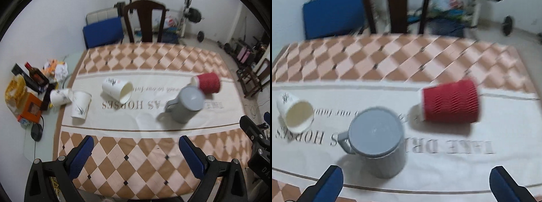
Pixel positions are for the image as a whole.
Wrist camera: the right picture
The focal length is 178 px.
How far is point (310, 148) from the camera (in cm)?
30.5
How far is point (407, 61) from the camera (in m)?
0.45
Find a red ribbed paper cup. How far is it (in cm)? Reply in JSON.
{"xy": [451, 101], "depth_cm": 29.7}
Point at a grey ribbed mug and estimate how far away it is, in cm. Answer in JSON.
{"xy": [377, 146], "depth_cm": 21.4}
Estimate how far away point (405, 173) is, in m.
0.29
